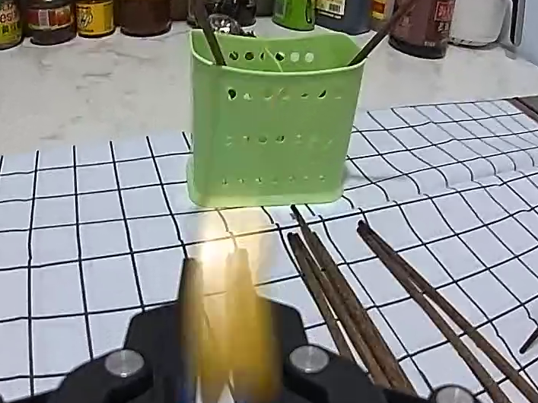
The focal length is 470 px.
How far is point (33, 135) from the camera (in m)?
0.512
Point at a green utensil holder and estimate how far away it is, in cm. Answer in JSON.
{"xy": [271, 115], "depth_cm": 36.4}
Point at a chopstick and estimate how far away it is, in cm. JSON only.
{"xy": [385, 252], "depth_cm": 35.3}
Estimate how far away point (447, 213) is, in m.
0.399
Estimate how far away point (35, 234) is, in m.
0.360
